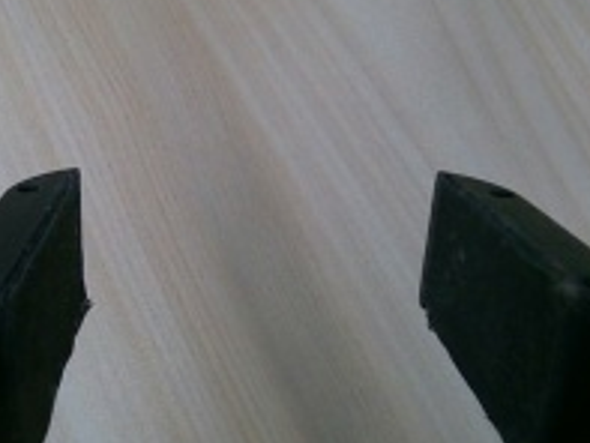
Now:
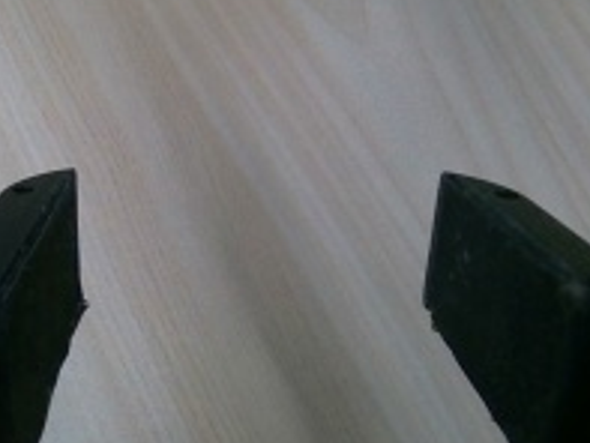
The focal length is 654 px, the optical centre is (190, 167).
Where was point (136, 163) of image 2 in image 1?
[151, 109]
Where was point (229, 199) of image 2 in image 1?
[242, 144]
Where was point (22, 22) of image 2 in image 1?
out of view
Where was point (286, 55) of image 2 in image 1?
[299, 6]
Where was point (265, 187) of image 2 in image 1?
[278, 132]
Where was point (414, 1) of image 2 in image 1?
out of view
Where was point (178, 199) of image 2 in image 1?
[192, 144]
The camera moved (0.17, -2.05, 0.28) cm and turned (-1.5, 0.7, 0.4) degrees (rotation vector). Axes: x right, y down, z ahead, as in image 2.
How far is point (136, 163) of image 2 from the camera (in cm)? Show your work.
In image 1: (151, 109)
Lens distortion: small
Without the rotation = (151, 109) rotated by (1.5, -0.7, -0.4) degrees = (142, 92)
Disparity in y = 92 - 163 = -71 px
Pixels from centre = 92 - 167 = -75 px
Depth = (focal length * move down - pixels from centre * move ahead) / disparity = (654 * (-2.05) - (-75) * 0.28) / (-71) = (-1340.7 - (-21)) / (-71) = -1319.7 / (-71) = 18.6 cm
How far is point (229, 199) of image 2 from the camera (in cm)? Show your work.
In image 1: (242, 144)
Lens distortion: small
Without the rotation = (242, 144) rotated by (1.5, -0.7, -0.4) degrees = (234, 127)
Disparity in y = 127 - 199 = -72 px
Pixels from centre = 127 - 167 = -40 px
Depth = (focal length * move down - pixels from centre * move ahead) / disparity = (654 * (-2.05) - (-40) * 0.28) / (-72) = (-1340.7 - (-11.2)) / (-72) = -1329.5 / (-72) = 18.5 cm
